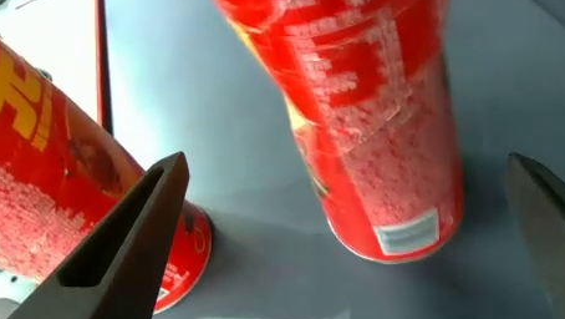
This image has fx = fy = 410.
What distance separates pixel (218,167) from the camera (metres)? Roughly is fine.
0.25 metres

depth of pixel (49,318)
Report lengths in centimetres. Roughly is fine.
7 centimetres

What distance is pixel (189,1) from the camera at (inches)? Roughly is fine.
14 inches

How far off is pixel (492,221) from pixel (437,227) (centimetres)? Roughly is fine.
4 centimetres

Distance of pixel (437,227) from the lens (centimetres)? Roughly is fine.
16 centimetres

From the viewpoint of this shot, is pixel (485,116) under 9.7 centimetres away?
no

